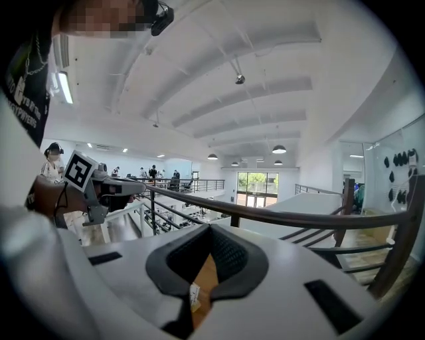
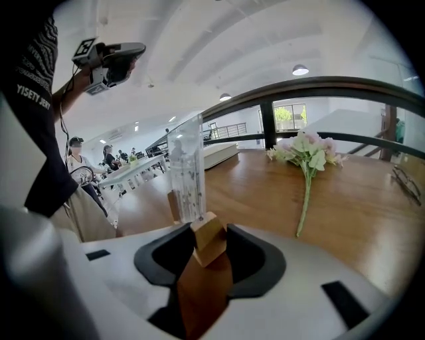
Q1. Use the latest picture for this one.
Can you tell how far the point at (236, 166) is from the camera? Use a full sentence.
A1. In camera coordinates, the point at (236, 166) has a depth of 0.34 m.

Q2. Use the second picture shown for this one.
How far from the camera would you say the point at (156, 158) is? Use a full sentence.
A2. The range from the camera to the point at (156, 158) is 1.30 m.

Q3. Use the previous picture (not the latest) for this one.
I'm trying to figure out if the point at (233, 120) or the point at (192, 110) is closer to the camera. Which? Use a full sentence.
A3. Of the point at (233, 120) and the point at (192, 110), the lower depth value goes to the point at (192, 110).

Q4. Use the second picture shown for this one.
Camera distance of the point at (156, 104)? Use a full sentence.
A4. In camera coordinates, the point at (156, 104) has a depth of 3.45 m.

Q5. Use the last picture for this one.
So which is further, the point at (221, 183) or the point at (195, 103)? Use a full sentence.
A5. Ranking the point at (221, 183) and the point at (195, 103) by depth, the farther comes out as the point at (195, 103).

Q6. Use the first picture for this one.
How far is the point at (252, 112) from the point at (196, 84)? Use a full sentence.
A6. As the crow flies, the point at (252, 112) to the point at (196, 84) is 2.33 m.

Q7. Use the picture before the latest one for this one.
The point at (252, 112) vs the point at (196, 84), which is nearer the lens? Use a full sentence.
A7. Measured from the camera, the closer of the point at (252, 112) and the point at (196, 84) is the point at (196, 84).

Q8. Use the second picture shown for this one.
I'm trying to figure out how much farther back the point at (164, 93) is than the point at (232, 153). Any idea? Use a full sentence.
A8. Compared with the point at (232, 153), the point at (164, 93) is farther from the lens by 3.04 m.

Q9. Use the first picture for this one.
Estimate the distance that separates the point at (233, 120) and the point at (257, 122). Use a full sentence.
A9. A string stretched from the point at (233, 120) to the point at (257, 122) would measure 1.09 m.

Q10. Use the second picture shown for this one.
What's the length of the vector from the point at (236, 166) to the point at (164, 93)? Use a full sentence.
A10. The point at (236, 166) and the point at (164, 93) sit about 5.17 m from each other.

